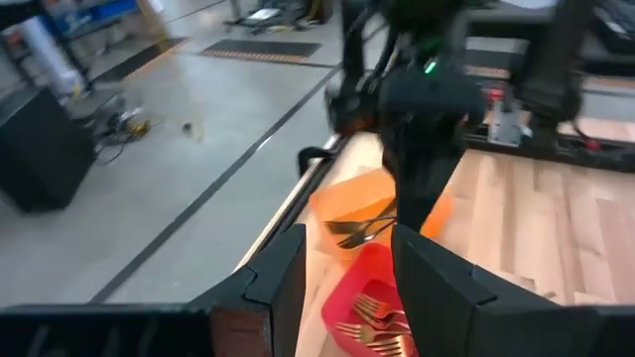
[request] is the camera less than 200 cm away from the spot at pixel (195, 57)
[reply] no
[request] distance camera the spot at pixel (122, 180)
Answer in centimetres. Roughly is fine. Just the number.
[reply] 218
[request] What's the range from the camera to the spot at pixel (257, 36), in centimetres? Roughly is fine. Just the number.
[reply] 431
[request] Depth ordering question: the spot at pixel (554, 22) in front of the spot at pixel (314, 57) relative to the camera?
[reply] yes
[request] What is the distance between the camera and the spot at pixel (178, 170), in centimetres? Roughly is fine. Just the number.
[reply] 221
